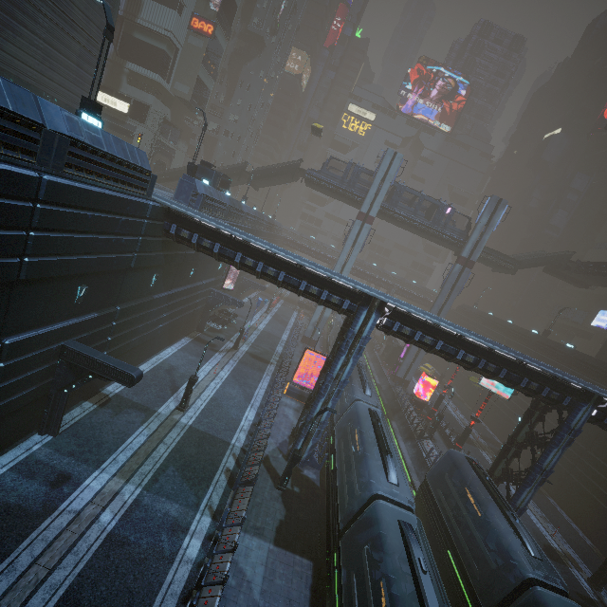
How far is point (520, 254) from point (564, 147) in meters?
52.7

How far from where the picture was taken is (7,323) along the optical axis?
10.7m

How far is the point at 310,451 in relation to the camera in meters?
19.3

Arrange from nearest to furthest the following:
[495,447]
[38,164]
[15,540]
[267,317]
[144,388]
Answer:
[38,164] → [15,540] → [144,388] → [495,447] → [267,317]

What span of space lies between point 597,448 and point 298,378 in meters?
28.4

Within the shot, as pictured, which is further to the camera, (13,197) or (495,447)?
(495,447)

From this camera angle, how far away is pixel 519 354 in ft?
63.9

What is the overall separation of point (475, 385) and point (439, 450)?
1858 cm

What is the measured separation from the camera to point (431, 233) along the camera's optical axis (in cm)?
3997

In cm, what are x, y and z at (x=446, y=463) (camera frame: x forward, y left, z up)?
(2020, -950, -1064)

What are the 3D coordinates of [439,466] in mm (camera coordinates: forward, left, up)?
(20266, -9088, -10861)

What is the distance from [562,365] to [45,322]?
1821 inches

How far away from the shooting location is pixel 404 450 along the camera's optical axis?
2744cm

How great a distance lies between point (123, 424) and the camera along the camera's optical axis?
17.0 metres

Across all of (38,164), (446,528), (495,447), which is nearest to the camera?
(38,164)

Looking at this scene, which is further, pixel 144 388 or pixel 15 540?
pixel 144 388

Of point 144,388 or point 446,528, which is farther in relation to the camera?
point 144,388

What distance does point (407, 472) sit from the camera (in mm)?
25344

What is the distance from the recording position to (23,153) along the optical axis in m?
9.29

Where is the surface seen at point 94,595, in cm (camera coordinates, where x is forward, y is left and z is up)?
(1008, 694, -968)

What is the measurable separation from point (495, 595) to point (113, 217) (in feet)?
79.1

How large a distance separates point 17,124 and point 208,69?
150 feet

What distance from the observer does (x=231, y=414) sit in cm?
2166
